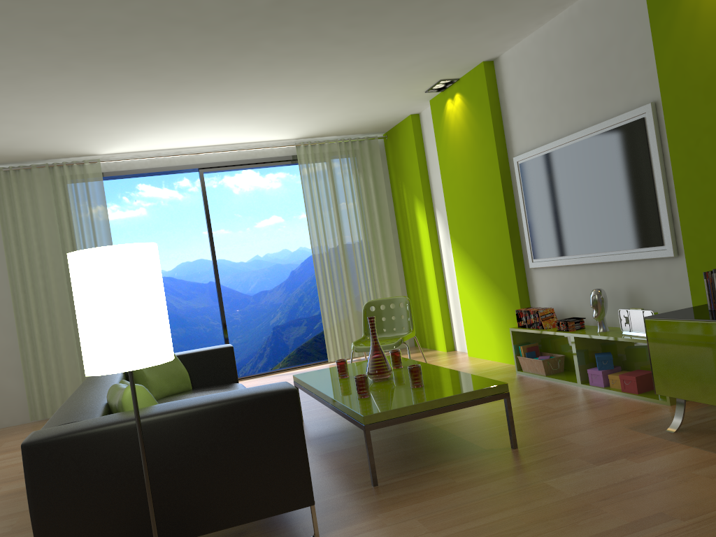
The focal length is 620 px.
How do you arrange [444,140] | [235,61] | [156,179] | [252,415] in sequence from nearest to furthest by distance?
[252,415], [235,61], [444,140], [156,179]

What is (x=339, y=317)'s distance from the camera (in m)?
7.26

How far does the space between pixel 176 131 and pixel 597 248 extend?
4.00 metres

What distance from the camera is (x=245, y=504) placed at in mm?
2400

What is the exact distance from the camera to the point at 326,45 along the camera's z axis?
14.2ft

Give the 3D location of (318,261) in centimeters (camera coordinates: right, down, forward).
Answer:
(-46, -8, 718)

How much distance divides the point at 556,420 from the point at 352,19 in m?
2.78

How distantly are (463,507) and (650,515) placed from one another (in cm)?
71

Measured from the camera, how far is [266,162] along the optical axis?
7.21 m

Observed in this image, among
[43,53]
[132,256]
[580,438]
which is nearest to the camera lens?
[132,256]

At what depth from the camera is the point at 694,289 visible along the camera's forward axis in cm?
352

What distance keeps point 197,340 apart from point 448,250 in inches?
305

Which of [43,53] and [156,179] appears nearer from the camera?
[43,53]

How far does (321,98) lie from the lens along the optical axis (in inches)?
223

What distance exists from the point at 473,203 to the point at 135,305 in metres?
4.27

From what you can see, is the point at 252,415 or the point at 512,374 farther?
the point at 512,374

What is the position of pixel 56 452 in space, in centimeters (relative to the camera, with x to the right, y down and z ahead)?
(-107, 66, 221)

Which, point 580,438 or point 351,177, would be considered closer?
point 580,438

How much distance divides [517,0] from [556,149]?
1127 millimetres

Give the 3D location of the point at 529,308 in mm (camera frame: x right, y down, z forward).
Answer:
(1402, 323, 5066)

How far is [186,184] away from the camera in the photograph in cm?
1292

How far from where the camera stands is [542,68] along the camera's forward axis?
15.4 feet

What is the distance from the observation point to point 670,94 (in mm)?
3488
